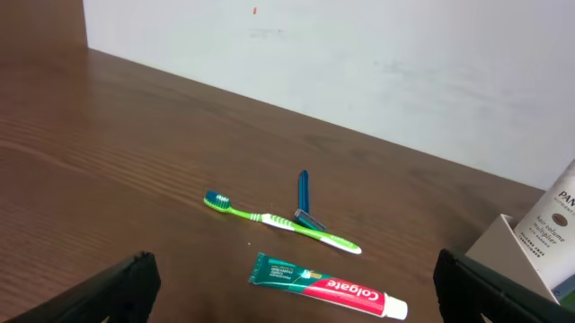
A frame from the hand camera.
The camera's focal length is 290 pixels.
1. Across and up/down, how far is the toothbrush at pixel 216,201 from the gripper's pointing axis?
Shift 81 mm left and 112 mm down.
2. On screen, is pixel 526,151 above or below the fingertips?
In the image, pixel 526,151 is above the fingertips.
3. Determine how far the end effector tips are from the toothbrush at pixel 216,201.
Around 247 mm, I'd say.
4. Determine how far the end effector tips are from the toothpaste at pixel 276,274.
Around 187 mm, I'd say.
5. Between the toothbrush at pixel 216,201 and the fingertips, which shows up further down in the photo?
The fingertips are further down in the photo.
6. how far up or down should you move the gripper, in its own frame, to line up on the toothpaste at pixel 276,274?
You'd move 138 mm down.
